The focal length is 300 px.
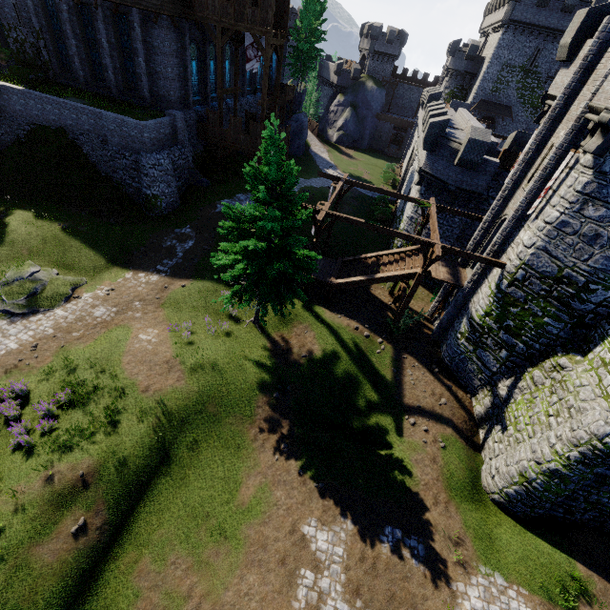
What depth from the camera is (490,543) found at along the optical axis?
40.3 ft

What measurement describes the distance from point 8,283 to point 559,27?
2480 inches

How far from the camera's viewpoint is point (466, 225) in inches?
945

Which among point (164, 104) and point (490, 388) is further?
point (164, 104)

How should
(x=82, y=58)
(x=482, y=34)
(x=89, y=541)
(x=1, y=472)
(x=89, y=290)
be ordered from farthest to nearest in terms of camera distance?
(x=482, y=34) → (x=82, y=58) → (x=89, y=290) → (x=1, y=472) → (x=89, y=541)

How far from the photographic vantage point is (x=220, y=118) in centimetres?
2622

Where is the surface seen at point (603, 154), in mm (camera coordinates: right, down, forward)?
(10907, -5479, 11133)

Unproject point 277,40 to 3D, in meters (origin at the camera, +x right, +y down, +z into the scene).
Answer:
(-2.06, -20.09, 23.17)

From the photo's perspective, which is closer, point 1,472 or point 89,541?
point 89,541

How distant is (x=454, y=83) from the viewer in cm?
4872

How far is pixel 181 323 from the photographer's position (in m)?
18.3

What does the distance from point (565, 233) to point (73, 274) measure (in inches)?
1076

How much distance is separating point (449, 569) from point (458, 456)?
4.69 meters

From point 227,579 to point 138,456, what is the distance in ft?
18.3

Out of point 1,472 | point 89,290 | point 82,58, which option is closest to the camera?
point 1,472

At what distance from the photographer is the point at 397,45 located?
53.3 m

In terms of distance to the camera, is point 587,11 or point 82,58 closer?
point 587,11

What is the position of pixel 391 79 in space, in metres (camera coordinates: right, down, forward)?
(16.05, -41.94, 56.75)

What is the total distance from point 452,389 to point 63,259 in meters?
26.5

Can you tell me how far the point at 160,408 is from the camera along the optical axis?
13.8 metres

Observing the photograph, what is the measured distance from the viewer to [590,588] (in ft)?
37.0

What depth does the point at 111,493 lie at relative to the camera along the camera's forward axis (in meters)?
11.3

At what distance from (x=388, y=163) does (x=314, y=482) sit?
49.8 m
